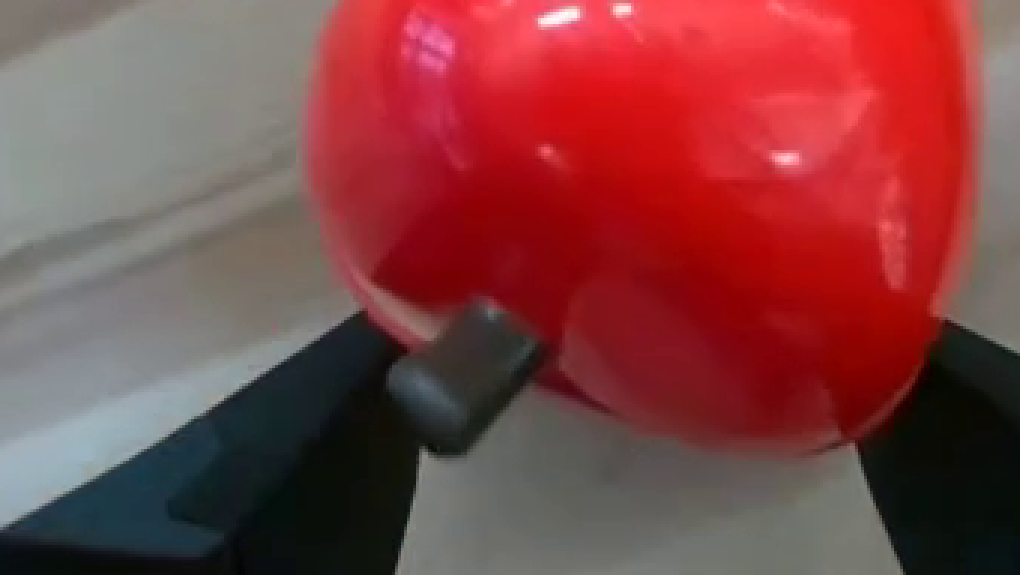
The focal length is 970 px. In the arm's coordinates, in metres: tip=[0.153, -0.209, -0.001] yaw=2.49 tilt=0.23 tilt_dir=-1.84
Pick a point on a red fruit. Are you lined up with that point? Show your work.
Red fruit: pixel (644, 115)
Where the gripper would land: (647, 333)
Offset right in the picture ≈ -0.001 m
Offset up in the picture ≈ 0.028 m
Picture right, in the arm's axes = (cos(yaw), sin(yaw)) = (cos(2.49), sin(2.49)) = (-0.795, 0.606)
Picture up, in the arm's axes = (-sin(yaw), cos(yaw)) = (-0.606, -0.795)
Move = offset right × picture right + offset up × picture up = -0.001 × (-0.795, 0.606) + 0.028 × (-0.606, -0.795) = (-0.016, -0.023) m
Goal = tip + move = (0.153, -0.209) + (-0.016, -0.023) = (0.137, -0.232) m
Length of the move = √((-0.016)² + (-0.023)²) = 0.028 m
Lined up (within 0.02 m)? 0.028 ≥ 0.02, so no
